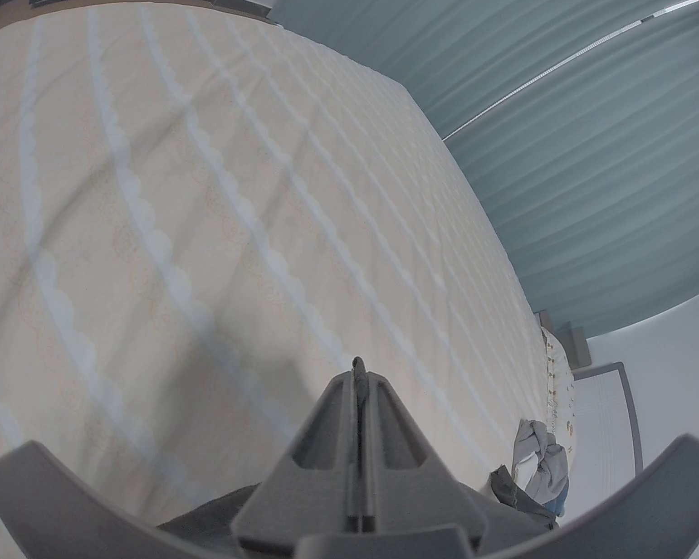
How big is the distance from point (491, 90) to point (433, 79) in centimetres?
32.6

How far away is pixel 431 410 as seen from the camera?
0.883 ft

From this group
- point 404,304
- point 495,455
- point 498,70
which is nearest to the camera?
point 404,304

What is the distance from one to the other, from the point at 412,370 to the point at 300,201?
0.230 meters

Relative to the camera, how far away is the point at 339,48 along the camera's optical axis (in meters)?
1.148

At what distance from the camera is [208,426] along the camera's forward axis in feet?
0.414

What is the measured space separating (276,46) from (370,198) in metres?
0.358

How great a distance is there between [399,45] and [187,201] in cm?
156.3

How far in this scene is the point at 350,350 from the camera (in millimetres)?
222

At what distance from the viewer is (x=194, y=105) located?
17.6 centimetres

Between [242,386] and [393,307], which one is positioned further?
[393,307]

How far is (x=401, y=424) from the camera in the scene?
6.6 centimetres

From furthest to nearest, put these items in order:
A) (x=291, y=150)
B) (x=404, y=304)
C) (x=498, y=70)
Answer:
1. (x=498, y=70)
2. (x=404, y=304)
3. (x=291, y=150)

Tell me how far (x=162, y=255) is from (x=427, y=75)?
4.929 feet

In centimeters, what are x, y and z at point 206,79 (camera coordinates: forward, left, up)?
(19.1, 17.1, 22.8)

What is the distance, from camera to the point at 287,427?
157 mm

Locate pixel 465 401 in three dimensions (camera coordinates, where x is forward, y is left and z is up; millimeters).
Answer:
(328, -179, -195)

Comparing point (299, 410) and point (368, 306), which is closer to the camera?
point (299, 410)

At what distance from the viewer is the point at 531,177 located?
39.17 inches

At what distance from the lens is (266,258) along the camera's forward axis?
0.192m

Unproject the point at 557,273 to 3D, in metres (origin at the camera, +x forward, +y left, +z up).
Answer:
(1.170, -1.306, 0.012)

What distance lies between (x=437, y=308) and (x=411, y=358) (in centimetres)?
11.3

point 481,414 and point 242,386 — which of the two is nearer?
point 242,386
